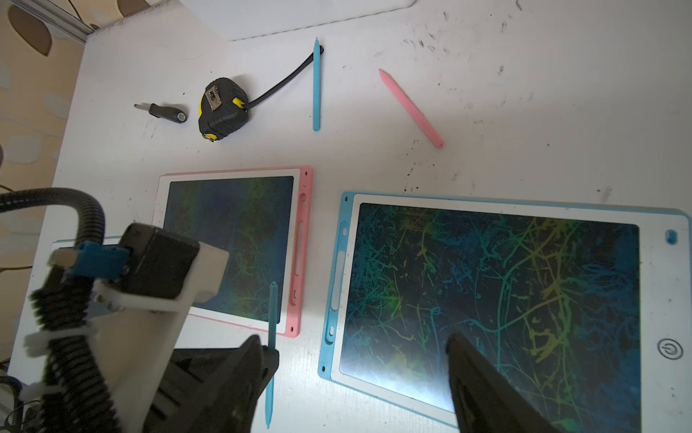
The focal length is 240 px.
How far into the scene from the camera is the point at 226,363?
0.079m

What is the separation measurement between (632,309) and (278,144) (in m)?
0.369

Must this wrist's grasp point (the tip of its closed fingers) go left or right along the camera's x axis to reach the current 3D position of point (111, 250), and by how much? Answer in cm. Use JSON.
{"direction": "left", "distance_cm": 11.8}

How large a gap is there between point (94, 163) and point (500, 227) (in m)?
0.699

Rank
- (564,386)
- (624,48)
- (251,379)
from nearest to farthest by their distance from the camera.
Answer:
(251,379) < (564,386) < (624,48)

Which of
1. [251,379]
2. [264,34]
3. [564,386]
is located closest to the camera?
[251,379]

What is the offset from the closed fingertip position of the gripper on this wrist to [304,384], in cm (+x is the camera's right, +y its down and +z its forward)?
(-4.9, 12.0, 16.3)

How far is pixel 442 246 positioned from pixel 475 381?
159mm

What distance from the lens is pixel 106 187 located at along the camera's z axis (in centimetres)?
44.9

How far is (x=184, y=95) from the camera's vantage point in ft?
1.350

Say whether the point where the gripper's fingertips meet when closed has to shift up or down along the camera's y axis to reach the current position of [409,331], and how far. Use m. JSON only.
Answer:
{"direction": "down", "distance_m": 0.053}

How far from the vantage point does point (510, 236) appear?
21.2cm

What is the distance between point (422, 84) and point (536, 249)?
0.620ft

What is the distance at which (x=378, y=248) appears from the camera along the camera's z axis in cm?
25.1

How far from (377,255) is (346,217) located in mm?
52

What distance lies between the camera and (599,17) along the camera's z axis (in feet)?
0.719

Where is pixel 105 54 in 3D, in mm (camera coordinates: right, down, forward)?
(-542, -327, 535)

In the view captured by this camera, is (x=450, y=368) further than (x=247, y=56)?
No

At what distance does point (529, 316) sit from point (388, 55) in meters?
0.288

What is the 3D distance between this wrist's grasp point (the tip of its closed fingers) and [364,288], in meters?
0.157

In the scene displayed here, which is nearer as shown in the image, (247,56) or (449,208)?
(449,208)

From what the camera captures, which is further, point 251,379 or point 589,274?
point 589,274

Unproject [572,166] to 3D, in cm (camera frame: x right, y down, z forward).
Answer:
(19.2, -3.7, 20.8)

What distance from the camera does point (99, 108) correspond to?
19.93 inches

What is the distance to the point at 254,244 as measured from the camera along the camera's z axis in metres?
0.309

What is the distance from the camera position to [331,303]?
26.2cm

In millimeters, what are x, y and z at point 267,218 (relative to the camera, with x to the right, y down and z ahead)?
(-104, 6, 308)
